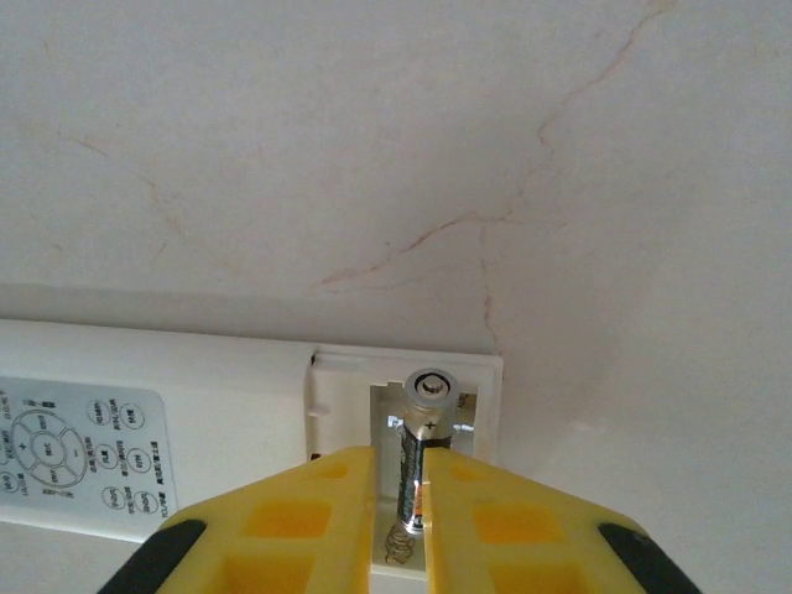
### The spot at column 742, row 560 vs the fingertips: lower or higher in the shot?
In the shot, the spot at column 742, row 560 appears lower than the fingertips.

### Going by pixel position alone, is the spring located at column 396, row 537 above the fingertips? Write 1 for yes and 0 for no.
0.

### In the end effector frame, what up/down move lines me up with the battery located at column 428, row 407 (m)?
0.016 m up in the tool frame.

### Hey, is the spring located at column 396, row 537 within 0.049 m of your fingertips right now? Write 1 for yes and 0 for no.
1

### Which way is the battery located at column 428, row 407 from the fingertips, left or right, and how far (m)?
It comes to 0.005 m to the right.

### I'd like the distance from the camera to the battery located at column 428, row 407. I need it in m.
Roughly 0.086 m from the viewpoint.

